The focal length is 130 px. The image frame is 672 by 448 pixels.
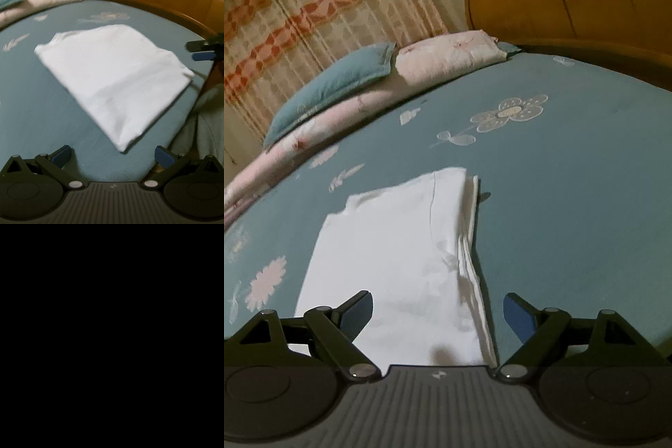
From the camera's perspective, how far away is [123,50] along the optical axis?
0.247 meters

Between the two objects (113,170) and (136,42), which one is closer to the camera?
(113,170)

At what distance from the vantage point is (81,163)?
140mm

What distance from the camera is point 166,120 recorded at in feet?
0.603

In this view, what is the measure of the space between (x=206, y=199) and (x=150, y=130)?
13.5 cm

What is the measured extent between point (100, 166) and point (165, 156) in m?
0.075

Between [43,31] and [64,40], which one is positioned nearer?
[64,40]

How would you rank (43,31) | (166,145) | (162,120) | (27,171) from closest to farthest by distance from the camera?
(27,171), (166,145), (162,120), (43,31)

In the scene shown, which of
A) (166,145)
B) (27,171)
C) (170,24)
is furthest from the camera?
(170,24)

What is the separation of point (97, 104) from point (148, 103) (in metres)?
0.072

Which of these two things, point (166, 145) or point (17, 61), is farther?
point (17, 61)

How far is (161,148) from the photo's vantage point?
0.415ft

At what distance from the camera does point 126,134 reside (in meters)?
0.157

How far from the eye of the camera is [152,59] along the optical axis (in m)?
0.235

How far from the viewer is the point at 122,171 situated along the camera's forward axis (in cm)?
13.9

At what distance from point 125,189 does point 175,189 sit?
0.027 metres

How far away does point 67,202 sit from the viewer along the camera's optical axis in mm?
45

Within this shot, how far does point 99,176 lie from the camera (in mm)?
133

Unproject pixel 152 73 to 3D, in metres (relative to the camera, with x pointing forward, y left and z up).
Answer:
(0.217, -0.073, 0.071)

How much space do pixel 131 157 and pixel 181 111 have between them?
0.399 feet

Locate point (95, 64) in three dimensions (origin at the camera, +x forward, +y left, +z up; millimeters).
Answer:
(219, 30, 85)

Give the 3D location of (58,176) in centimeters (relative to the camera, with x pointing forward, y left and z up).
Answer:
(6.8, 3.3, -3.9)
